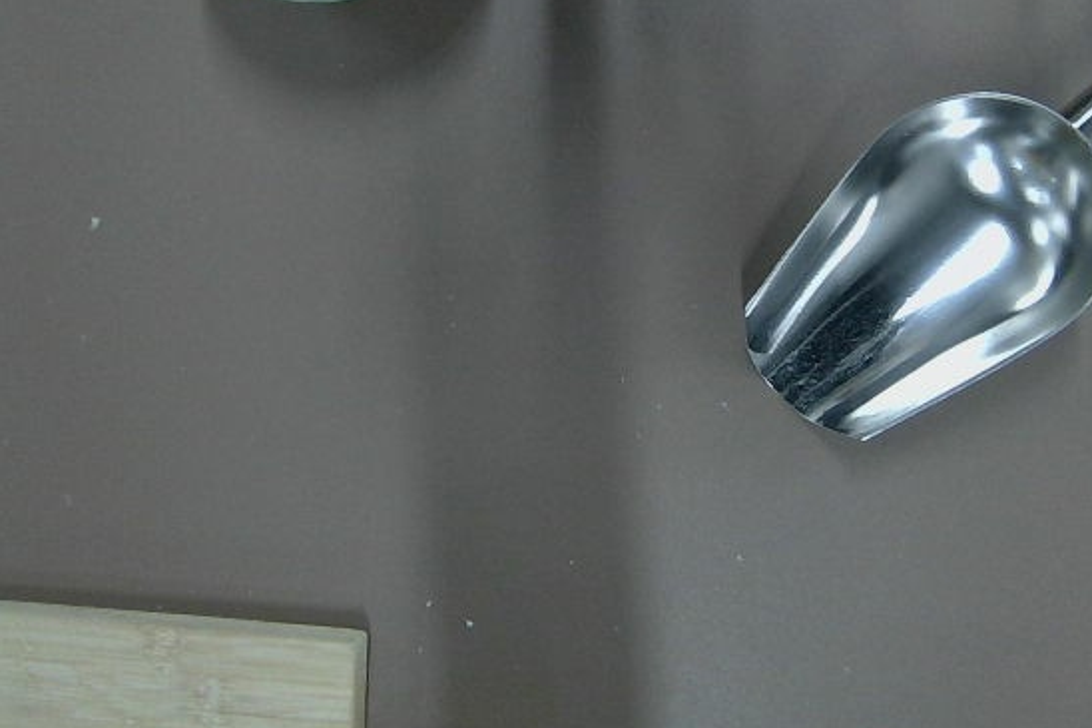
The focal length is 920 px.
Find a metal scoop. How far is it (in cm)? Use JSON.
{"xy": [967, 240], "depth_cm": 35.6}
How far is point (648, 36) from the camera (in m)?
0.397
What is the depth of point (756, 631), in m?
0.378
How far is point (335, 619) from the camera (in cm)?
39.7
